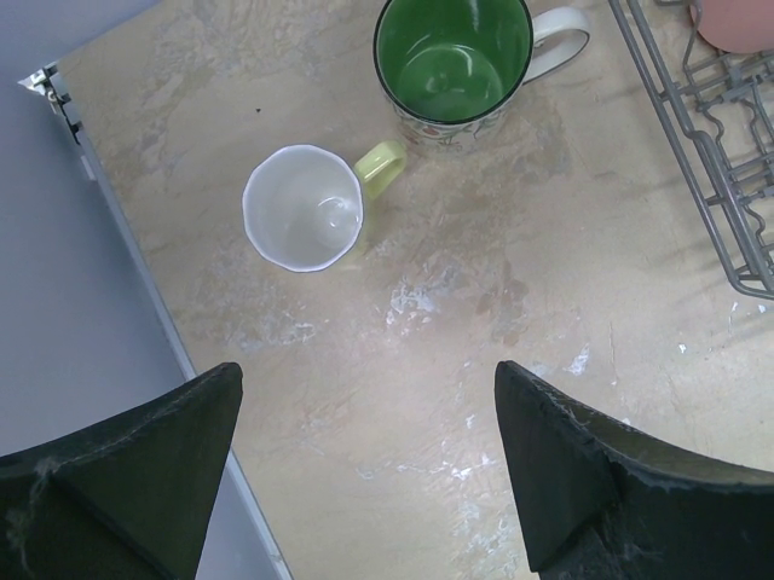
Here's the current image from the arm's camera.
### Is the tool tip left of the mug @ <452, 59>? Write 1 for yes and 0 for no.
1

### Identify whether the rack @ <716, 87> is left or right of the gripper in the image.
Right.

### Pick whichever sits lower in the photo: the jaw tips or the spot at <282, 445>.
The spot at <282, 445>.

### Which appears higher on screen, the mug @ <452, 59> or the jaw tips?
The mug @ <452, 59>.

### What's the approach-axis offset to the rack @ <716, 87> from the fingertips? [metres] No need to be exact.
0.30 m.

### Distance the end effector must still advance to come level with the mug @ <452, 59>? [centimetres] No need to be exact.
33 cm.

